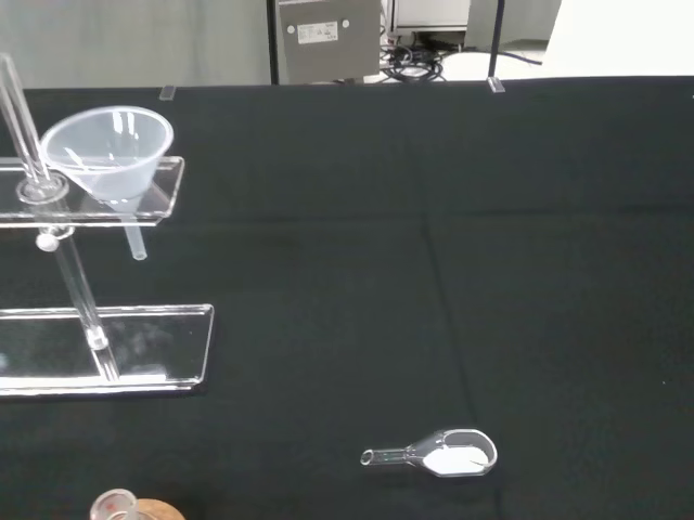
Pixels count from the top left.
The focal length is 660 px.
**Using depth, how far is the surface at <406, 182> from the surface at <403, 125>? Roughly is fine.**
14 centimetres.

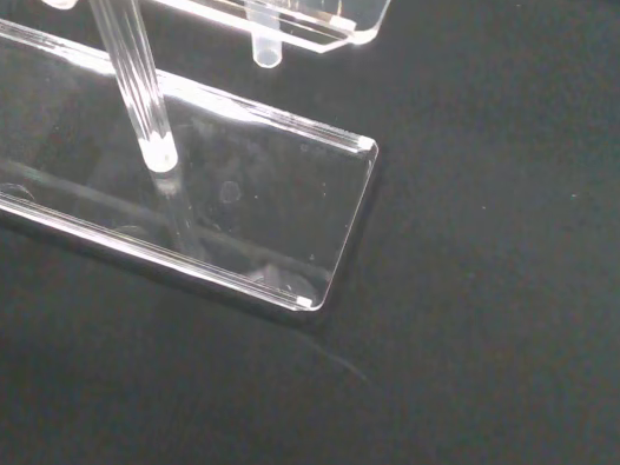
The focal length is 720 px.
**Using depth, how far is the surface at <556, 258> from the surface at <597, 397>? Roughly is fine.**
7 centimetres.

